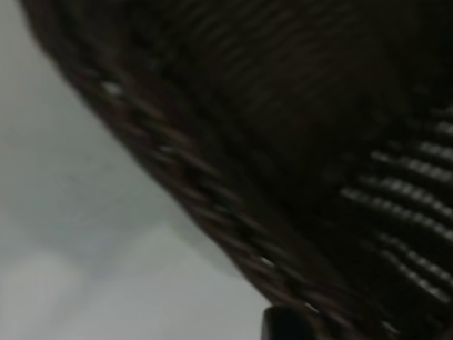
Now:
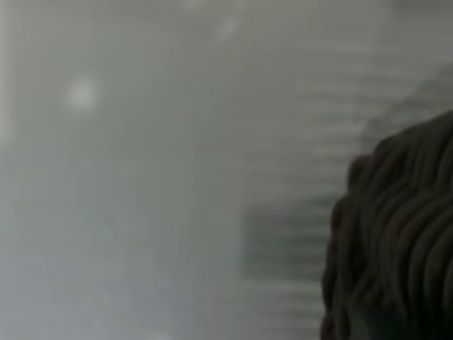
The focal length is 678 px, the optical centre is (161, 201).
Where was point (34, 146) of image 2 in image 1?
out of view
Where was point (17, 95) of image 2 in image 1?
out of view
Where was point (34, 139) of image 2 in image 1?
out of view
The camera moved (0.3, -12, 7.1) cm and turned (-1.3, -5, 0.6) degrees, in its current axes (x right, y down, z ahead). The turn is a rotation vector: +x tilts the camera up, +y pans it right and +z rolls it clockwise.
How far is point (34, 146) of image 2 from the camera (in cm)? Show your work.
Same point in image 1: out of view, so can't triangulate
Depth by eye ≈ 18.7 cm
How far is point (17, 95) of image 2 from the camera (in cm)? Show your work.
Same point in image 1: out of view, so can't triangulate
Depth by eye ≈ 18.3 cm
